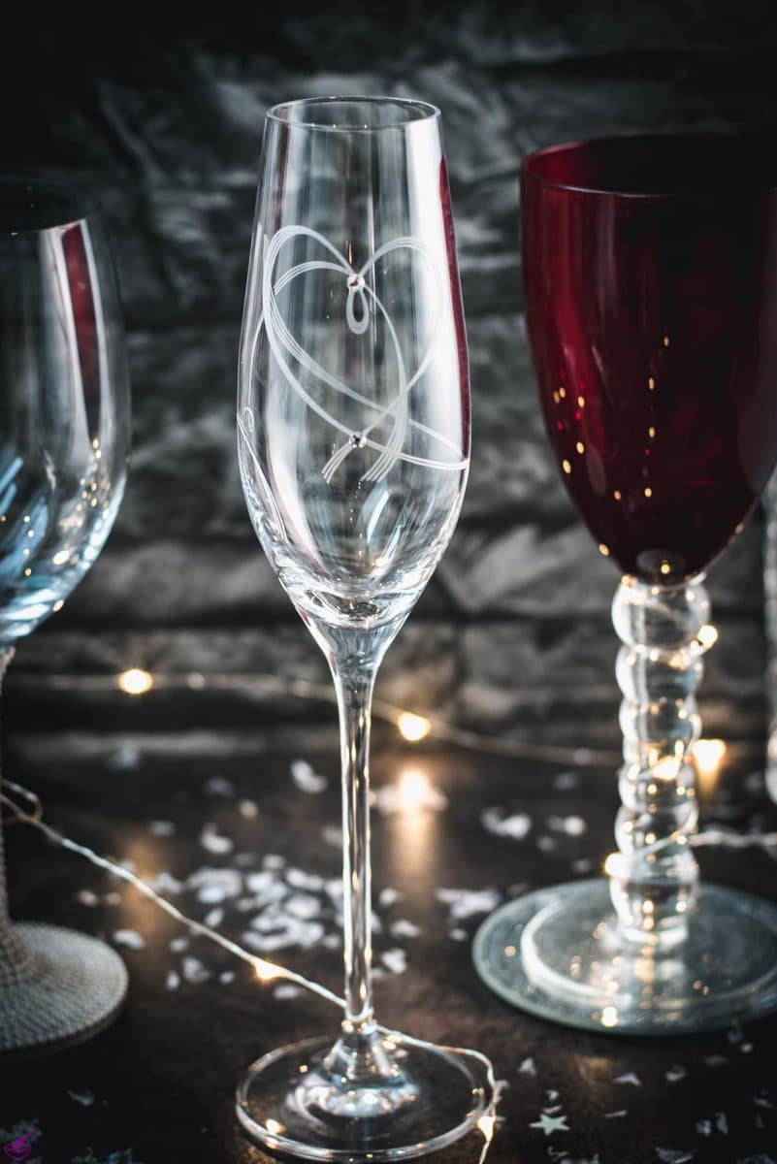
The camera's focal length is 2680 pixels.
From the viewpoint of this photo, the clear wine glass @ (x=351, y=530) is 23.0 inches away.
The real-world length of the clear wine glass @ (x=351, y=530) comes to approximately 9.0 inches.
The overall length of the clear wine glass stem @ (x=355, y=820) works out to 4.1 inches.
